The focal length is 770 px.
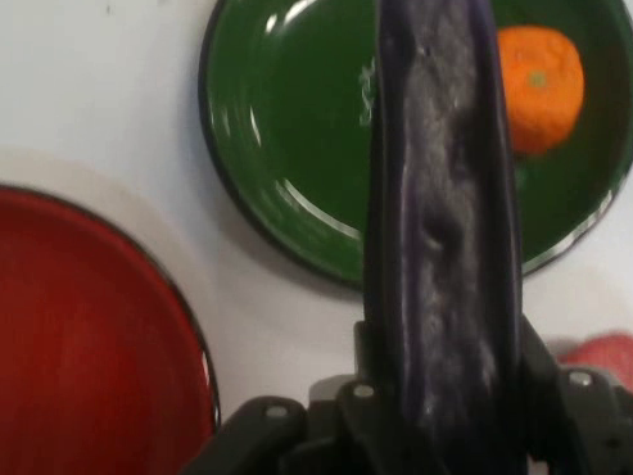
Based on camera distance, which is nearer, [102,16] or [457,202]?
[457,202]

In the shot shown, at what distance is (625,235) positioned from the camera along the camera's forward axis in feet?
1.362

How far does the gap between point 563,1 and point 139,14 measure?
9.03 inches

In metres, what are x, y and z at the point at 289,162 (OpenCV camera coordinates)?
(-0.014, -0.040, 0.409)

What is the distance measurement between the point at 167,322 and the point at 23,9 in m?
0.193

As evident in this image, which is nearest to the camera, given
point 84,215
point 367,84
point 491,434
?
point 491,434

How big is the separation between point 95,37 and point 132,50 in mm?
21

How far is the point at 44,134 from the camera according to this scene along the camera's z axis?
413 mm

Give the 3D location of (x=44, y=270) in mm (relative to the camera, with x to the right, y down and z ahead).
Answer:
(-138, 17, 394)

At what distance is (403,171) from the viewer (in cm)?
16.0

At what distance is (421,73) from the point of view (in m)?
0.163

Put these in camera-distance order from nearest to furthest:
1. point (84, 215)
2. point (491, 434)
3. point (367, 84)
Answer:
point (491, 434), point (84, 215), point (367, 84)

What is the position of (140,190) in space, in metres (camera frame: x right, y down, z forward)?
(-0.093, -0.025, 0.411)

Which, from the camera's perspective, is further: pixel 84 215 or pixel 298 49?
pixel 298 49

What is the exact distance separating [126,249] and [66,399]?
84 millimetres

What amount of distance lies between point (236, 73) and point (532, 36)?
14.7 centimetres

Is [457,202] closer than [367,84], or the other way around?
[457,202]

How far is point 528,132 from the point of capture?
0.382m

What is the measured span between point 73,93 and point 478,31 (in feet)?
0.992

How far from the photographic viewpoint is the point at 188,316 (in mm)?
371

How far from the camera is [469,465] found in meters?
0.152

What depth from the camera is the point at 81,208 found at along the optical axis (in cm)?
37.8

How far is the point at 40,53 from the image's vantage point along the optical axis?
0.420m
